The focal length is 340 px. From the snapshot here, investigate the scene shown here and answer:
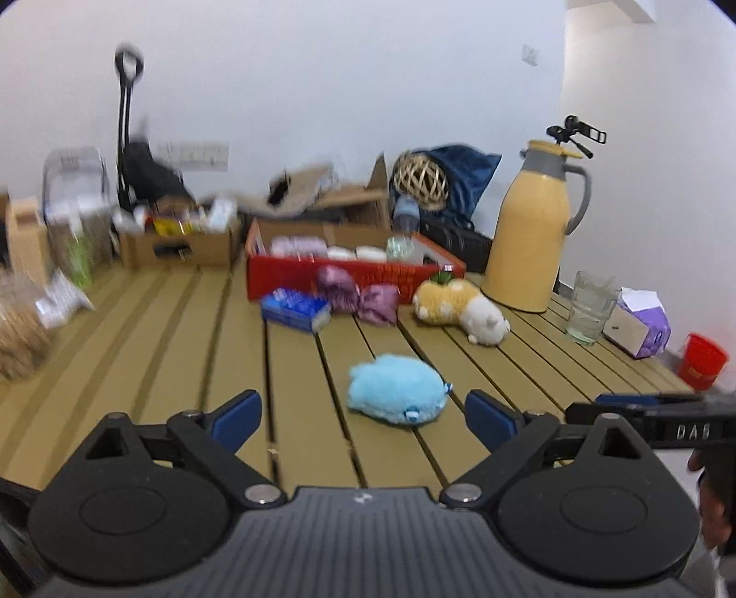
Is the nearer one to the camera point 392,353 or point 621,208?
point 392,353

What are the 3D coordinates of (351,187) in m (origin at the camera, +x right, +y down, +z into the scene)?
(-0.045, -0.398, 1.073)

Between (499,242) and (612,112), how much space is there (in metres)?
1.705

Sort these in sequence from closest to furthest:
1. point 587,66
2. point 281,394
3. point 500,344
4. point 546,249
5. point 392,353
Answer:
point 281,394
point 392,353
point 500,344
point 546,249
point 587,66

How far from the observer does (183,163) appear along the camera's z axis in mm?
968

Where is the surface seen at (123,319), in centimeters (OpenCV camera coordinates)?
(-31.0, 1.2, 36.0)

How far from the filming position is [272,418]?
0.888 feet

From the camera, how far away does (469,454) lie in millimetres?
256

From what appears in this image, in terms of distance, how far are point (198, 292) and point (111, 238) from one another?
27.3 cm

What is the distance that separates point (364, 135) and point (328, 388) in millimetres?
1043

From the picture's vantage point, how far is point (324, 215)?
686 mm

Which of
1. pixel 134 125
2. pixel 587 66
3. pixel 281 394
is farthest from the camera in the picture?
pixel 587 66

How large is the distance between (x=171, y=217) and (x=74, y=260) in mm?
224

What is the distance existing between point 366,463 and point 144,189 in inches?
36.08

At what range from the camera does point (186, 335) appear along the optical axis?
14.10 inches

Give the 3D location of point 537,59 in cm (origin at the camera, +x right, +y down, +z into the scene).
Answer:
(78.6, -113.6, 110.2)

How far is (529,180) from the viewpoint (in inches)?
20.63

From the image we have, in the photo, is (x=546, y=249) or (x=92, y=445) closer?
(x=92, y=445)

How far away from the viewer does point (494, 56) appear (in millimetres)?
1064

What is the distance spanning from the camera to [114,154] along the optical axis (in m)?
0.863

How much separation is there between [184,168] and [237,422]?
115.4cm

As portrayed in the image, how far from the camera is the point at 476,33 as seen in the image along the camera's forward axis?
3.298 ft

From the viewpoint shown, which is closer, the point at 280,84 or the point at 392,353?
the point at 392,353
